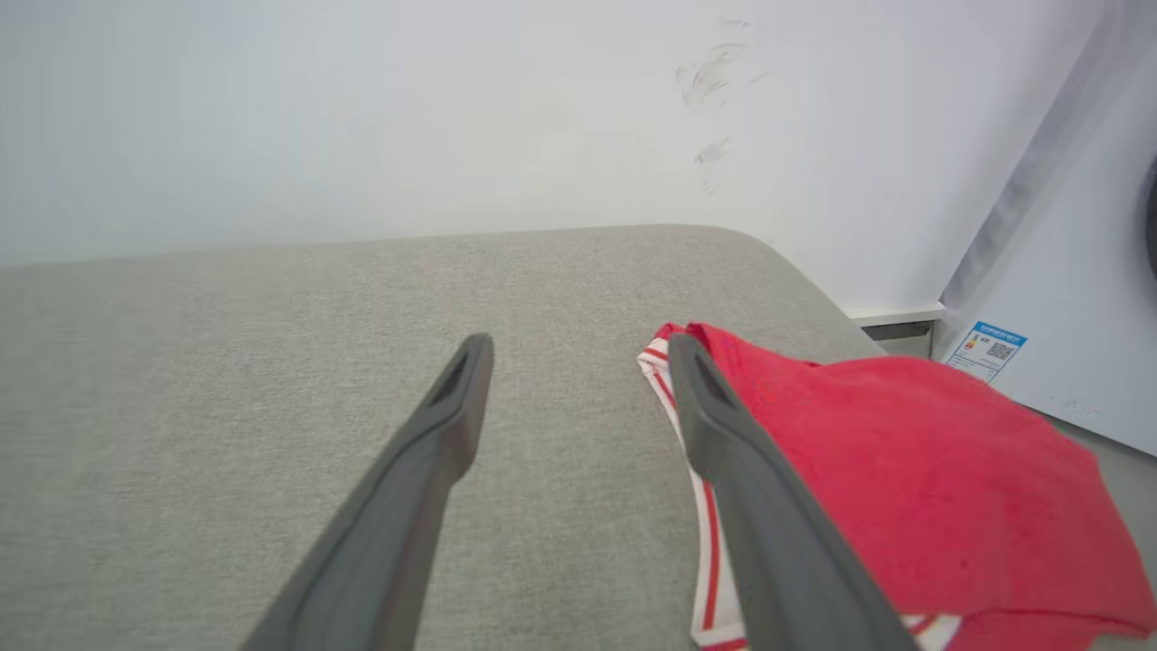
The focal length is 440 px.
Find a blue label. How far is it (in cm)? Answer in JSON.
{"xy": [985, 347], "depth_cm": 80.6}
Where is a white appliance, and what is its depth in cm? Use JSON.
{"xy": [1067, 316], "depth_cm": 70.7}
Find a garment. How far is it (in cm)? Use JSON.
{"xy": [905, 470], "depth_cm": 17.9}
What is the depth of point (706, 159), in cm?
56.9
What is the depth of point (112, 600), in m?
0.153
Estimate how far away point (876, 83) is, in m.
0.544
